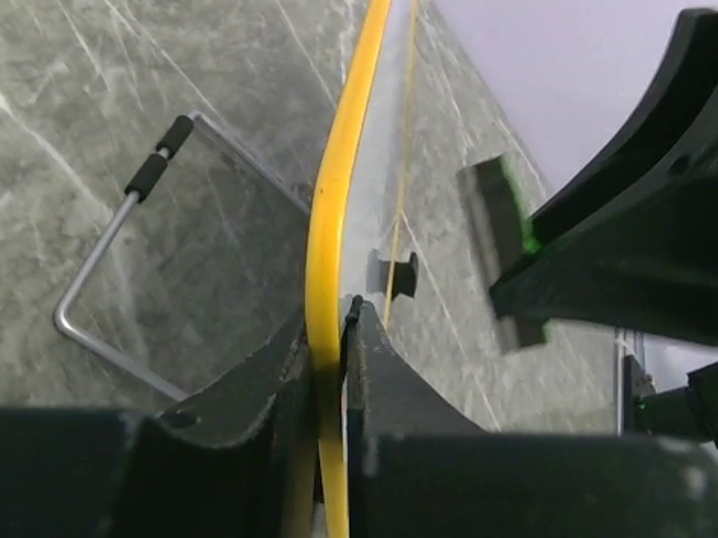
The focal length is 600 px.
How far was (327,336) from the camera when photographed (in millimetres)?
116

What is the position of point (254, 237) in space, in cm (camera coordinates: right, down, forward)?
(-5.8, -1.7, 32.7)

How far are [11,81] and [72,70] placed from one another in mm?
32

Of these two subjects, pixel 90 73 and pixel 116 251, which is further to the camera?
pixel 90 73

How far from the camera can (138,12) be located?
1.071ft

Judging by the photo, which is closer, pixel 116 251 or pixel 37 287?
pixel 37 287

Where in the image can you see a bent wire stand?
(97, 259)

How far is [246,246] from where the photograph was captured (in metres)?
0.320

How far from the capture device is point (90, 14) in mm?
298

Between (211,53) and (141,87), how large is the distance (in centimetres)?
7.2

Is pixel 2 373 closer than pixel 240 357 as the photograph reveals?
Yes

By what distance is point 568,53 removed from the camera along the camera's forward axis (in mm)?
775

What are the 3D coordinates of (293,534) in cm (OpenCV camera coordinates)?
(-1.0, 4.0, 9.2)

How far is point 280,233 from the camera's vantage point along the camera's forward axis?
346 millimetres

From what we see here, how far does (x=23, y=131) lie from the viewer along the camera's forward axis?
0.802ft

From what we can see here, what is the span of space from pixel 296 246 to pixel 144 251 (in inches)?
4.08

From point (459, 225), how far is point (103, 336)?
0.362 meters

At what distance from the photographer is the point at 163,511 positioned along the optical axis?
0.145 ft
